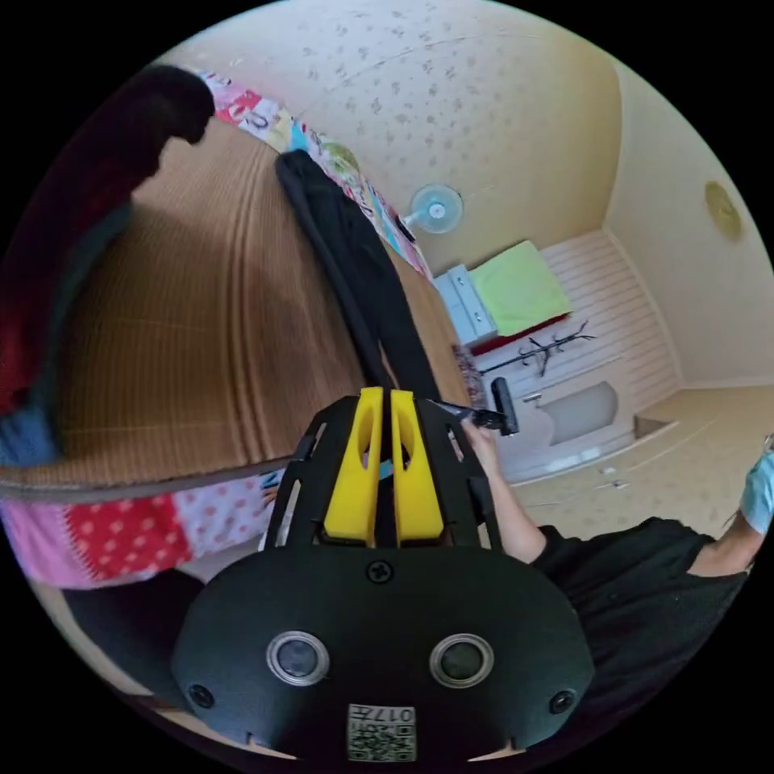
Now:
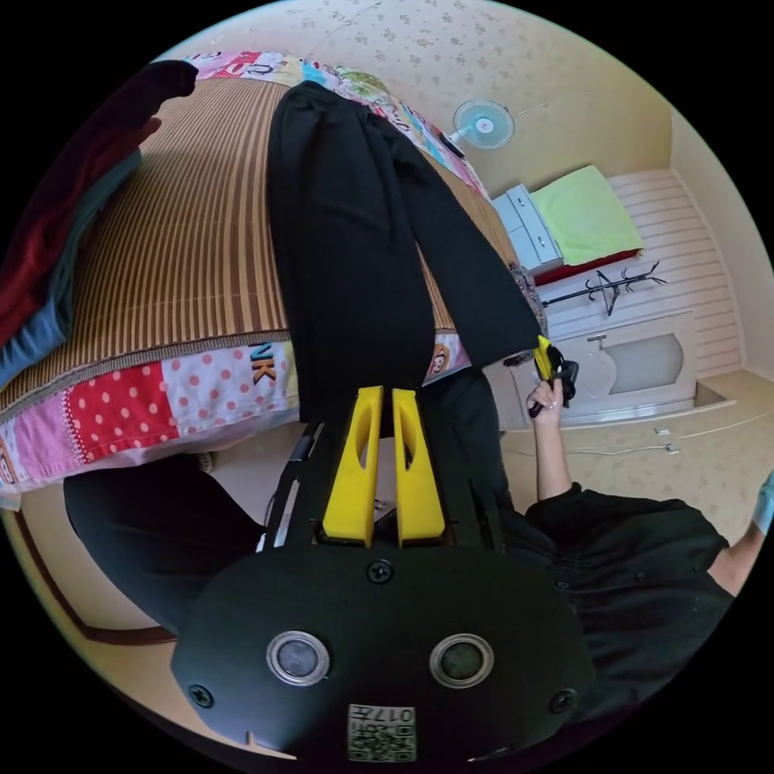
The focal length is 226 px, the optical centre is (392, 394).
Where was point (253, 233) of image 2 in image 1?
[250, 348]
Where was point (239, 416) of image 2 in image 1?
[250, 536]
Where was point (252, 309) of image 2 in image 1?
[257, 436]
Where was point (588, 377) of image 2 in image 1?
[527, 434]
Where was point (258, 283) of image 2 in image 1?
[260, 408]
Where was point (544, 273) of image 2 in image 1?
[480, 345]
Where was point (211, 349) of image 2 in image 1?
[223, 480]
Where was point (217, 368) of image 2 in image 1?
[230, 498]
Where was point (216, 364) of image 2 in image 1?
[230, 495]
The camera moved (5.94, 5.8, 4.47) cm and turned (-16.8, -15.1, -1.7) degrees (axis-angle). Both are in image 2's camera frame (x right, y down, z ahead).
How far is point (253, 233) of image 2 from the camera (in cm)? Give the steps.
Same point in image 1: (250, 348)
Lens distortion: too large to triangulate
Depth: about 18.8 cm
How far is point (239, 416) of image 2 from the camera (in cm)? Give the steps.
Same point in image 1: (250, 536)
Lens distortion: too large to triangulate
Depth: about 19.9 cm
